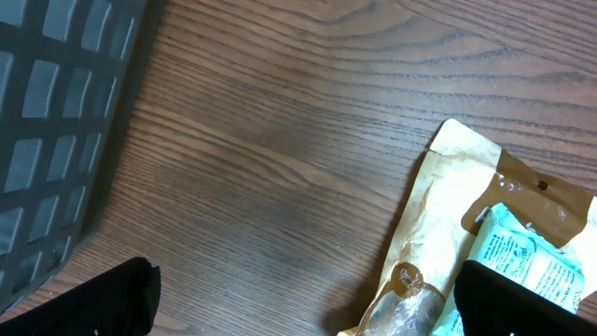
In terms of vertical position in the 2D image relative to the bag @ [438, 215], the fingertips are further down.
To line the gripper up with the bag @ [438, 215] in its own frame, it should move 9.2 centimetres to the right and 4.2 centimetres down.
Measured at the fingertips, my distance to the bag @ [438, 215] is 13.8 centimetres.
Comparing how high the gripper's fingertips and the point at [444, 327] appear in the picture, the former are higher.
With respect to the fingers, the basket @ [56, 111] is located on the left.
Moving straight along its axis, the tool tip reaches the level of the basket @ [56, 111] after 7.1 centimetres.
